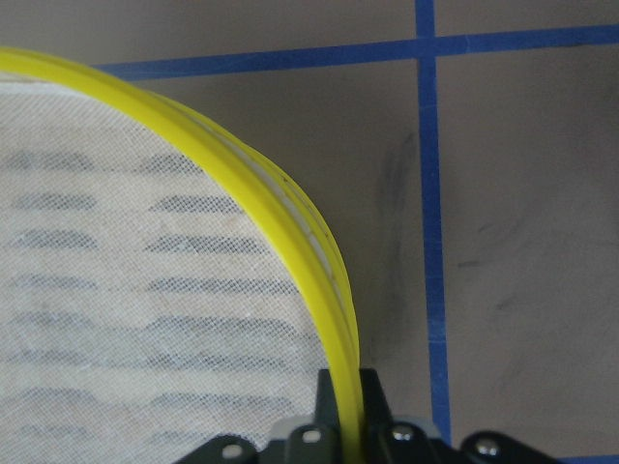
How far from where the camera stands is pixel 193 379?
185 millimetres

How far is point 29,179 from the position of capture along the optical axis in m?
0.172

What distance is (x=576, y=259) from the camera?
24.3cm

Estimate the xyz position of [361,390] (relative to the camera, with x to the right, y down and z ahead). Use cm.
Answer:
(1.4, 4.8, 13.3)

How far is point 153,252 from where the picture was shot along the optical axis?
0.601 ft

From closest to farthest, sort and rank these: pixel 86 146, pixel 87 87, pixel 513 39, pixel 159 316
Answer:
pixel 87 87 < pixel 86 146 < pixel 159 316 < pixel 513 39

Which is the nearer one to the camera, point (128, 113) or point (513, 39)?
point (128, 113)

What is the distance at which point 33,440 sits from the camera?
19.2 cm

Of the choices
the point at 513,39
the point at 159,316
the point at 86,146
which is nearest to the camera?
the point at 86,146

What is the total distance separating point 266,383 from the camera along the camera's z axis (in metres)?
0.181

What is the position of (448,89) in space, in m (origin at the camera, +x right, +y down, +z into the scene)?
(0.071, -0.075, 0.239)

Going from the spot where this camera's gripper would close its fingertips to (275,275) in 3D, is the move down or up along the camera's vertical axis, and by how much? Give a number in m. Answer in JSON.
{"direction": "up", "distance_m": 0.042}

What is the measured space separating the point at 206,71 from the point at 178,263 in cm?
11.6

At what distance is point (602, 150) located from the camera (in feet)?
0.783

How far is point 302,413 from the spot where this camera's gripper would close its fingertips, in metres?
0.028

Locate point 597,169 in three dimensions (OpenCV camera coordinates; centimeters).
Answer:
(15.2, -3.2, 23.9)

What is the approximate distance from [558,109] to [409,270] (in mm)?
117

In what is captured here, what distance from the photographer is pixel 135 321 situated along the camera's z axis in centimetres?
18.5

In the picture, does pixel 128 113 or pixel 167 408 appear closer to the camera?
pixel 128 113

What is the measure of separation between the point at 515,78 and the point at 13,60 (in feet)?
0.737

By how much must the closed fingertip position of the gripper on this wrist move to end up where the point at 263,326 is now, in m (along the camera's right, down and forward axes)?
(-0.032, -0.020, 0.022)

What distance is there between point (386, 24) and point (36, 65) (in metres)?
0.175

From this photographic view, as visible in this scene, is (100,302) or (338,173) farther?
(338,173)

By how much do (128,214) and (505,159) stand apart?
19.0 cm

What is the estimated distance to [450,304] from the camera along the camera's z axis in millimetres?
248

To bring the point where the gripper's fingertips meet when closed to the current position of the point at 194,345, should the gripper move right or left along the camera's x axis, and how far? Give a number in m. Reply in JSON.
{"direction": "left", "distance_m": 0.061}

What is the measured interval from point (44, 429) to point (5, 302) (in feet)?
0.190
